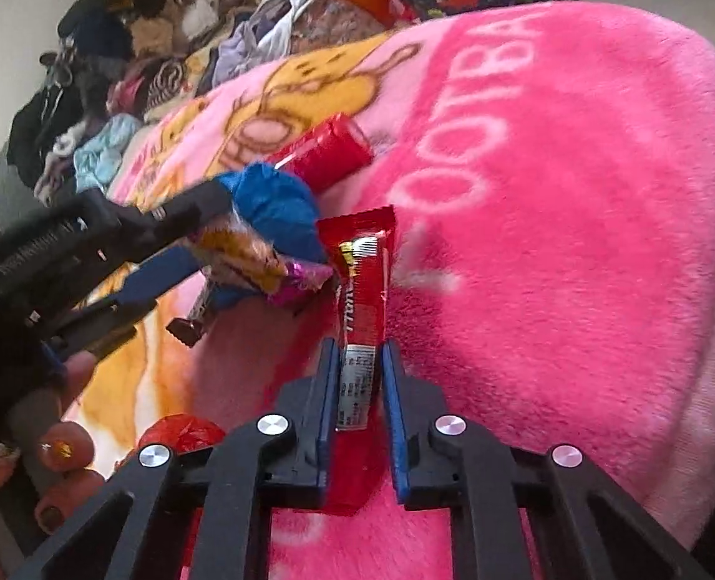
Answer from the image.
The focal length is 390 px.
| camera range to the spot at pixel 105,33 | 1018 millimetres |
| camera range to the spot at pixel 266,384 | 170 millimetres |
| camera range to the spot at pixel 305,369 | 161 millimetres |
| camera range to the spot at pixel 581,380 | 95 millimetres |
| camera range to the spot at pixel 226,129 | 326 millimetres |
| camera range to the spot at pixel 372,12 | 1158 millimetres |
